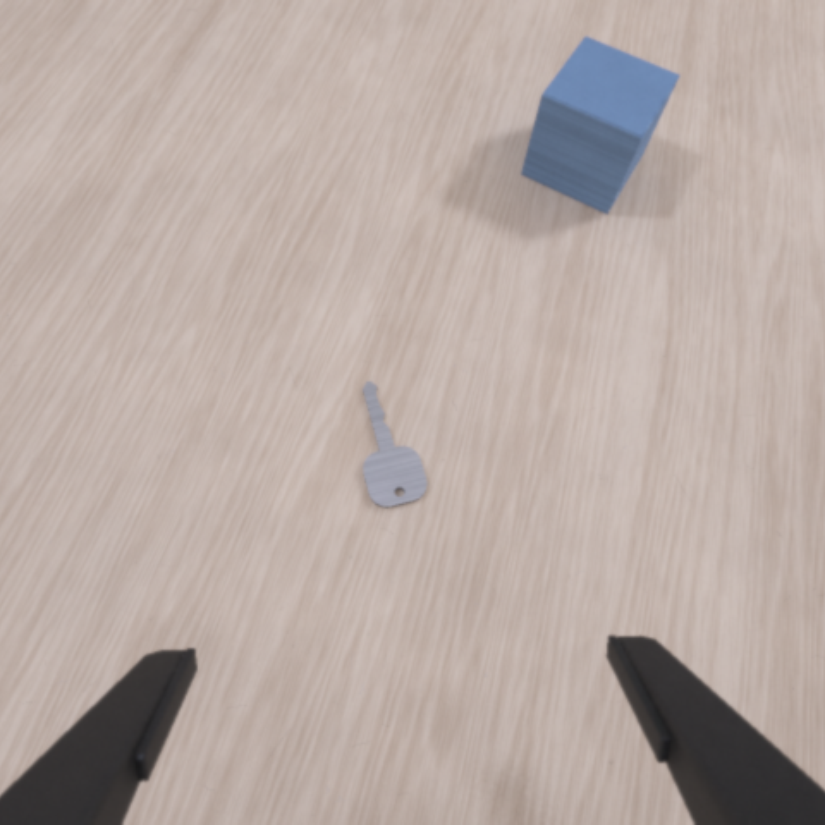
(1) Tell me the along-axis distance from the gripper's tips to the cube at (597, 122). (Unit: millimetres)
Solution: Around 214 millimetres to go.
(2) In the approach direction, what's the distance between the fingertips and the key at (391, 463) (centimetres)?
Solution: 14.8 centimetres along the approach axis.
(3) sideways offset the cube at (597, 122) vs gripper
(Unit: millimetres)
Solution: 89 millimetres to the right.
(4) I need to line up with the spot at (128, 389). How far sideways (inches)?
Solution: Maybe 4.4 inches to the left.
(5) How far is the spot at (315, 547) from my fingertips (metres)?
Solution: The spot at (315, 547) is 0.140 metres away.
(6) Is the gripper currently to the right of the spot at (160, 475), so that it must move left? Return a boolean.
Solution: True
